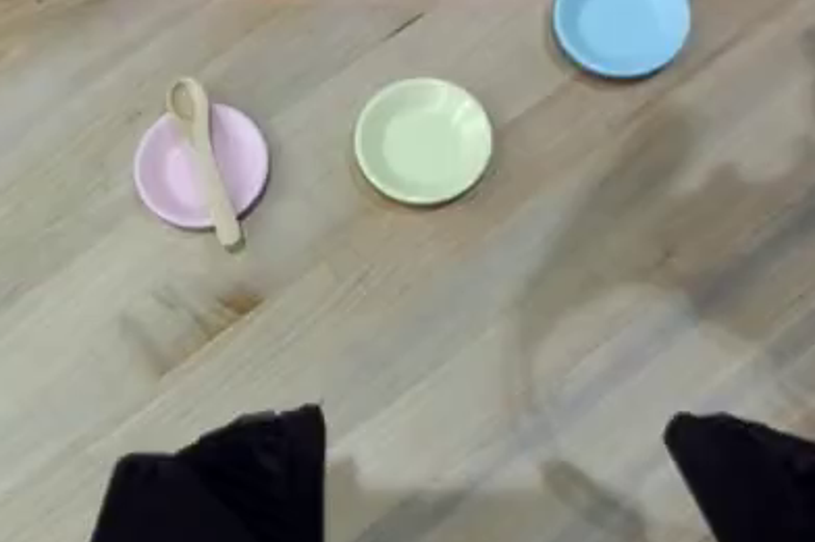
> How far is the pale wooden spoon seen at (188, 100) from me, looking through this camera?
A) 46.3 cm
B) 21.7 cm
A)
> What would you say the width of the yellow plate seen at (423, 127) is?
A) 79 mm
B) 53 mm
A)
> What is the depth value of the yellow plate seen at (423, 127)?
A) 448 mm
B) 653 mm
A)
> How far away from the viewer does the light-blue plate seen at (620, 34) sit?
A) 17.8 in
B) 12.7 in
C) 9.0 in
A)
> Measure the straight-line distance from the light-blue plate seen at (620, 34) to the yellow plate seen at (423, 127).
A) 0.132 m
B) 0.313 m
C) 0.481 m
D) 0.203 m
A)
